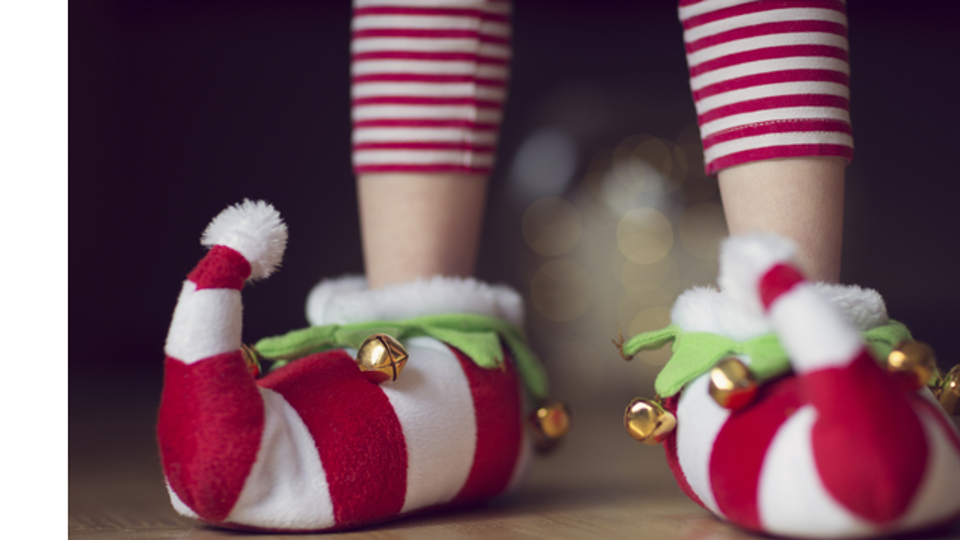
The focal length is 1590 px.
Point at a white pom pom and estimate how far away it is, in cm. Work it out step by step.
Location: (251, 234)
Edges: (218, 214), (283, 255)
Size in pixels = √((283 − 218)² + (255 − 214)²) = 77 px
Real size ≈ 3.2 cm
Depth = focal length × real size ÷ size in pixels = 1590 × 3.2 ÷ 77 = 66.1 cm
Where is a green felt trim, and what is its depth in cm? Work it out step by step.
Location: (433, 326)
Edges: (258, 341), (536, 356)
Size in pixels = √((536 − 258)² + (356 − 341)²) = 278 px
Real size ≈ 13.0 cm
Depth = focal length × real size ÷ size in pixels = 1590 × 13.0 ÷ 278 = 74.4 cm
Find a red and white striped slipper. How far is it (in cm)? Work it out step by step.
Location: (331, 403)
Edges: (165, 382), (566, 421)
Size in pixels = √((566 − 165)² + (421 − 382)²) = 403 px
Real size ≈ 17.1 cm
Depth = focal length × real size ÷ size in pixels = 1590 × 17.1 ÷ 403 = 67.5 cm
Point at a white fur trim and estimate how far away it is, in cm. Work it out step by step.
Location: (411, 300)
Edges: (308, 300), (521, 300)
Size in pixels = 521 − 308 = 213 px
Real size ≈ 10.2 cm
Depth = focal length × real size ÷ size in pixels = 1590 × 10.2 ÷ 213 = 76.1 cm
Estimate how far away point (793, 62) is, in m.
0.691
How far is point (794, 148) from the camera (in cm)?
69.0
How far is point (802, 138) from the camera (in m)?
0.690
